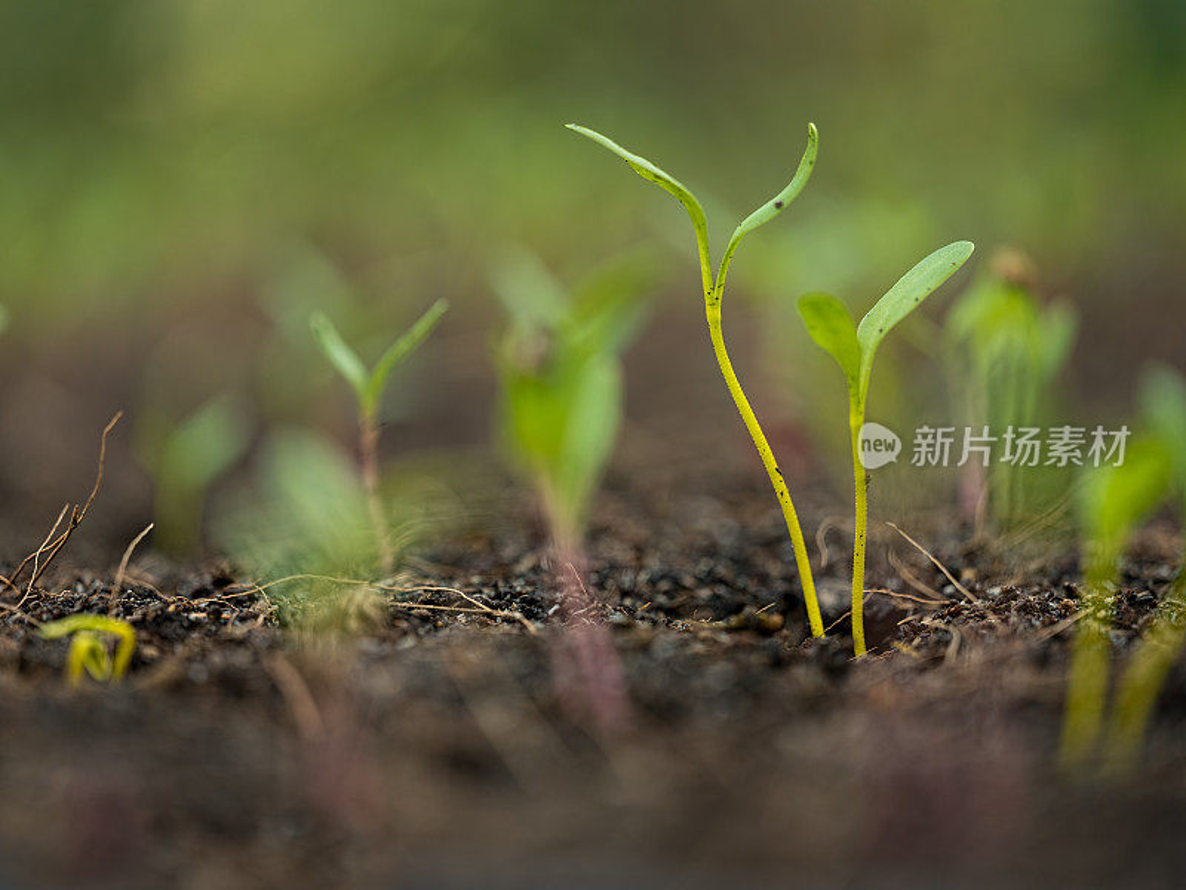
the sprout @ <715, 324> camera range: 15.0 cm
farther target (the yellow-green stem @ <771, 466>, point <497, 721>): the yellow-green stem @ <771, 466>
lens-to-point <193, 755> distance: 13.0 cm
